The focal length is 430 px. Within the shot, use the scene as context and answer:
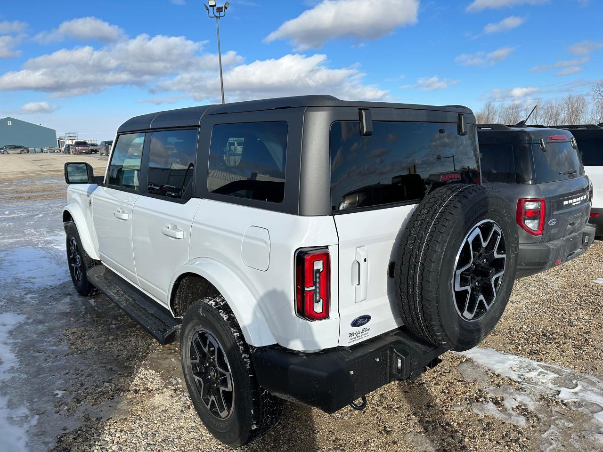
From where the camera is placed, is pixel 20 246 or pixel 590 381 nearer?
pixel 590 381

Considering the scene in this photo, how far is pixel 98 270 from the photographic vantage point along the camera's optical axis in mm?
4598

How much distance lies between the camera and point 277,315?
7.25ft

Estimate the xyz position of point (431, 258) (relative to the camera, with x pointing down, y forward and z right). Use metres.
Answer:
(0.17, 2.20, 0.66)

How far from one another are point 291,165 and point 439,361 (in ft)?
5.40

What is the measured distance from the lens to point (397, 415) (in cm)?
293

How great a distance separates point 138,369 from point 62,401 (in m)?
0.58

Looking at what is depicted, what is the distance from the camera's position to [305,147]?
2.17 meters

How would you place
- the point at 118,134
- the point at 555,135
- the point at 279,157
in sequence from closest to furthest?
the point at 279,157, the point at 118,134, the point at 555,135

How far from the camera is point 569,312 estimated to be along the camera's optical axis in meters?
4.57

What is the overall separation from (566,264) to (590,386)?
364 cm

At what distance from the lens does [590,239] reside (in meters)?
5.05

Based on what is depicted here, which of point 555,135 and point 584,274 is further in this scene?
point 584,274

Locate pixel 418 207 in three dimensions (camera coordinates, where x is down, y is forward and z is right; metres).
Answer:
(-0.10, 2.41, 0.65)

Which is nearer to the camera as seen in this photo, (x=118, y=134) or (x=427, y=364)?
(x=427, y=364)

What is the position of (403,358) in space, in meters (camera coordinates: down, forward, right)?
(0.73, 2.37, 0.56)

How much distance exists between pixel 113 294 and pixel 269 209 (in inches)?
93.5

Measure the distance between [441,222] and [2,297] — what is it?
17.3ft

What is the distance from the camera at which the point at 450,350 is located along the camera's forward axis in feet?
8.11

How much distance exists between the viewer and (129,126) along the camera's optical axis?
3.96m

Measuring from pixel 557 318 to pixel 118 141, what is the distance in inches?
187

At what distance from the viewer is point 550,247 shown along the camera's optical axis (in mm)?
4387

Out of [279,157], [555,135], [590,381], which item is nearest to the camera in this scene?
[279,157]
